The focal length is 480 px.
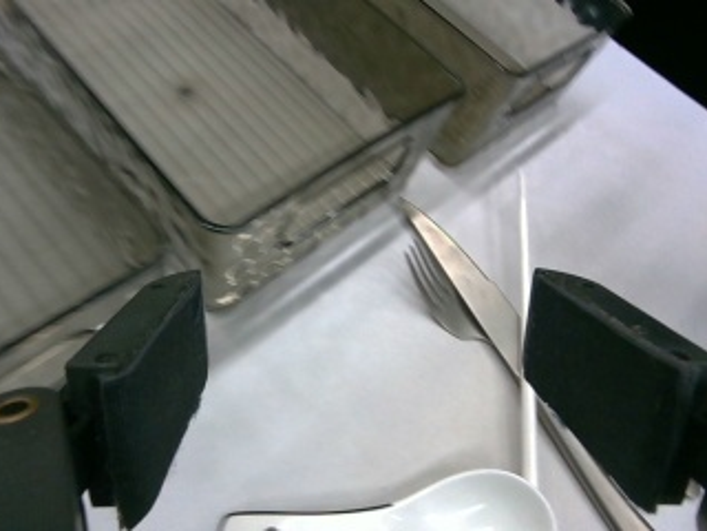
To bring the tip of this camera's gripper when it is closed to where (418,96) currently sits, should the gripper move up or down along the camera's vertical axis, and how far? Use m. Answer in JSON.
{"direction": "up", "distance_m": 0.100}

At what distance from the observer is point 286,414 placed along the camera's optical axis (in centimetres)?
21.4

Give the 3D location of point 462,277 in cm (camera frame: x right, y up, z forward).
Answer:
(6.0, -0.7, 26.9)

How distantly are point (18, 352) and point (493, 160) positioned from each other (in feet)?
0.97

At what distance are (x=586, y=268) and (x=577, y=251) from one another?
0.01m

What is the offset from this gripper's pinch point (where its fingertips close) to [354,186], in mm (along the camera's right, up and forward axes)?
(-3, 44, 112)

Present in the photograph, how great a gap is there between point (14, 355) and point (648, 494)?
0.491 feet

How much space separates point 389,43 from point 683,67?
477 mm

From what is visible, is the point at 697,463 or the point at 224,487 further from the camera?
the point at 224,487

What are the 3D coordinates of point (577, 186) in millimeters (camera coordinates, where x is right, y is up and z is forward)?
(157, 55, 344)

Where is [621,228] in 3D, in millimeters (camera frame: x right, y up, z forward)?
(182, 25, 335)

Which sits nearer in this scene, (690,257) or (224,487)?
(224,487)

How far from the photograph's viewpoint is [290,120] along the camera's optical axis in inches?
11.81

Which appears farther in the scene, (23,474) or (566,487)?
(566,487)

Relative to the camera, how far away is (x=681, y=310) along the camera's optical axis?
0.31 m

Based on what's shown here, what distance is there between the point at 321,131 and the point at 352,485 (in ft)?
0.67

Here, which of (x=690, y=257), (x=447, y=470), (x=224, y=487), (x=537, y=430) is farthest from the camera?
(x=690, y=257)

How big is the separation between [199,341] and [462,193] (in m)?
0.25

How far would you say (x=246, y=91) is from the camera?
0.30 m

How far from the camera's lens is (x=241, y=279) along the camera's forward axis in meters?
0.21

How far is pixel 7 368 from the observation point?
0.428 feet

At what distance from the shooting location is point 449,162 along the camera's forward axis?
0.31m

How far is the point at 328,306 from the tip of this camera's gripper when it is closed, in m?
0.13

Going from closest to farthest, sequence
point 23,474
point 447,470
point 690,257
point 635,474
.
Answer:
point 23,474 → point 635,474 → point 447,470 → point 690,257

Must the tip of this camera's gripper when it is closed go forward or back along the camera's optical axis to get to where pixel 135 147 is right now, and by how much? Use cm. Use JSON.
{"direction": "forward", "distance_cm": 5.4}

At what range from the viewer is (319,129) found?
0.994 feet

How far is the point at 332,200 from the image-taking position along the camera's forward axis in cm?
21.7
